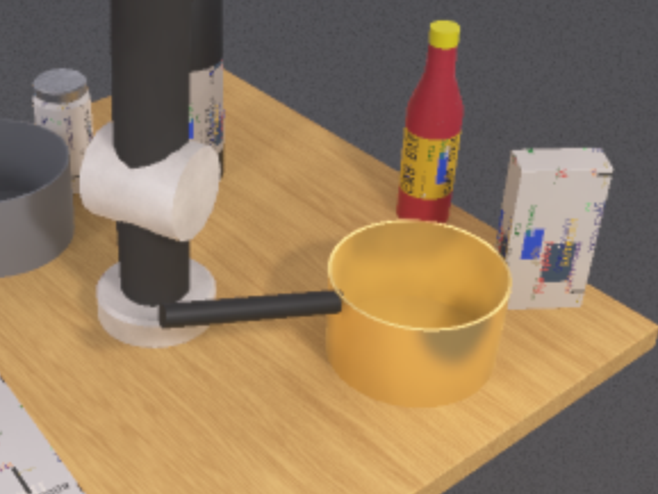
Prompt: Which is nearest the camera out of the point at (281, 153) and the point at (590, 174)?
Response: Between the point at (281, 153) and the point at (590, 174), the lens is nearest to the point at (590, 174).

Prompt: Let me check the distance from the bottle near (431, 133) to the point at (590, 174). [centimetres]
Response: As the crow flies, the bottle near (431, 133) to the point at (590, 174) is 19.4 cm.

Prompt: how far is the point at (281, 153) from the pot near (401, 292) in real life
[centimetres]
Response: The actual distance between the pot near (401, 292) and the point at (281, 153) is close to 30.7 cm.

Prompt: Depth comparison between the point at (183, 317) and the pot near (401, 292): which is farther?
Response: Between the point at (183, 317) and the pot near (401, 292), the object deeper in the scene is the pot near (401, 292).

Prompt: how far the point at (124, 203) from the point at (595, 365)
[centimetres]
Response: The point at (595, 365) lies at a distance from the point at (124, 203) of about 47.7 cm.

